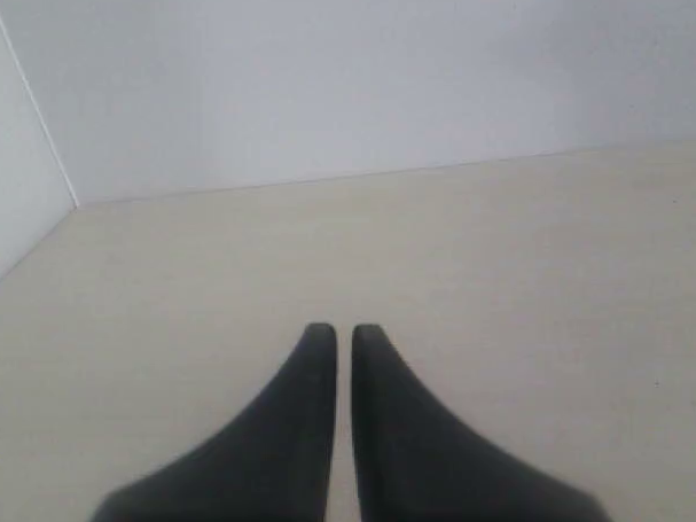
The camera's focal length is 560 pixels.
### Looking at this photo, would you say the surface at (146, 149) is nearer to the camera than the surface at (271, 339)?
no

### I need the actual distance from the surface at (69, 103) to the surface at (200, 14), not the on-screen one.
18.0 cm

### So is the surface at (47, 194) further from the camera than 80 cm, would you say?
no

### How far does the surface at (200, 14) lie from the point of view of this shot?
54.2 cm

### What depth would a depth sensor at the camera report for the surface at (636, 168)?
57.4 cm

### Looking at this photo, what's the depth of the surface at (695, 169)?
55.9 cm

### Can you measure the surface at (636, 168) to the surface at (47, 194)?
62.9 cm

